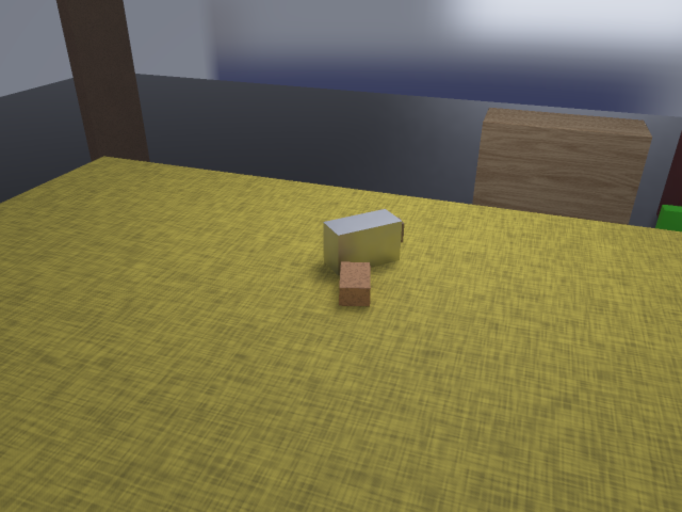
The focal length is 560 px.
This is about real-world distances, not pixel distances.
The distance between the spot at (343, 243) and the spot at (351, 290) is 11.4 cm.
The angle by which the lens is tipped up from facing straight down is 61°.
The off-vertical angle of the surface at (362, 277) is 90°.
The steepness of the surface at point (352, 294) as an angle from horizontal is 90°.
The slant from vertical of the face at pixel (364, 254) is 0°.
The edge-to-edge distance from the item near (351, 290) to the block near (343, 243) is 1.4 cm.
